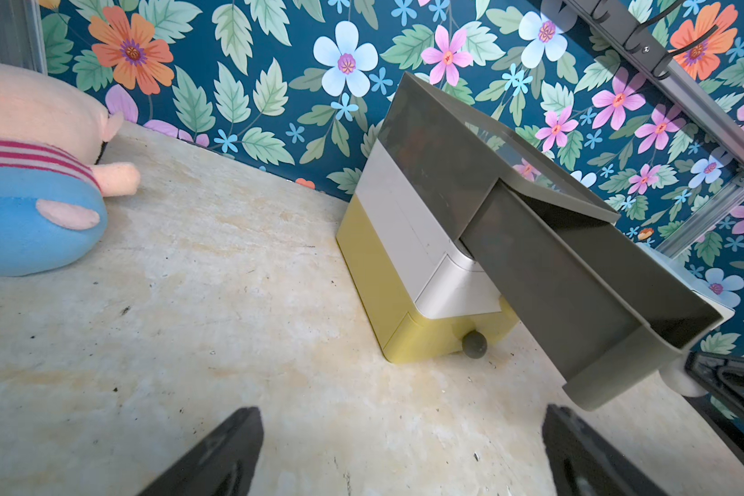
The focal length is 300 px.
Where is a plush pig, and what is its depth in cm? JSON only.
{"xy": [50, 125], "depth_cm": 22.8}
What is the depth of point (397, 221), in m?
0.310
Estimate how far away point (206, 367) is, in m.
0.233
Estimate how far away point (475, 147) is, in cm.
24.0
